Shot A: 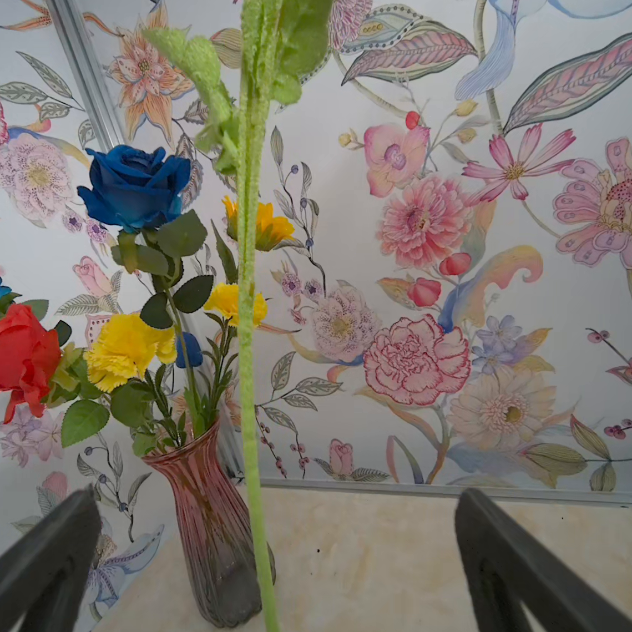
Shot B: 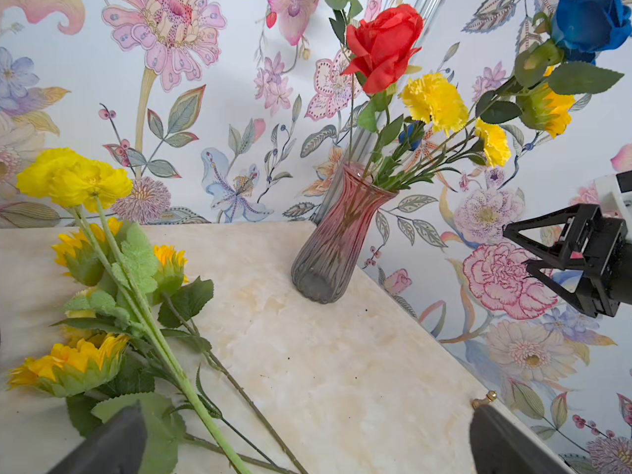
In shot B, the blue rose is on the right.
